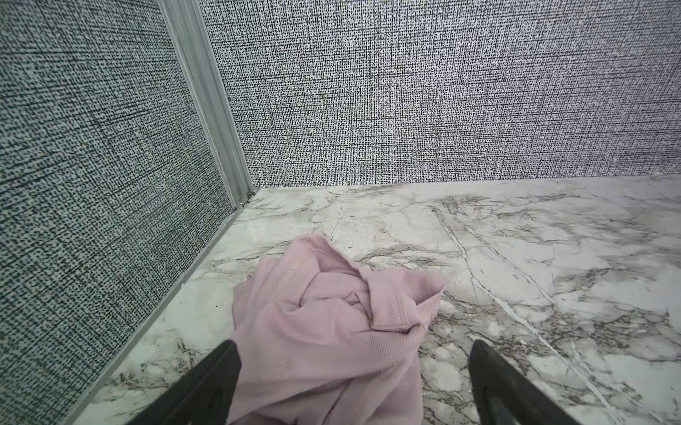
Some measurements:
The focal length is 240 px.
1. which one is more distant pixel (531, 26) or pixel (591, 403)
Pixel (531, 26).
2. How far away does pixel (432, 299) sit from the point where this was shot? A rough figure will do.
192 millimeters.
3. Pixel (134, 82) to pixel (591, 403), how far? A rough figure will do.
565 millimeters.
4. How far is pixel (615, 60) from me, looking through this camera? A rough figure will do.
389 millimeters.
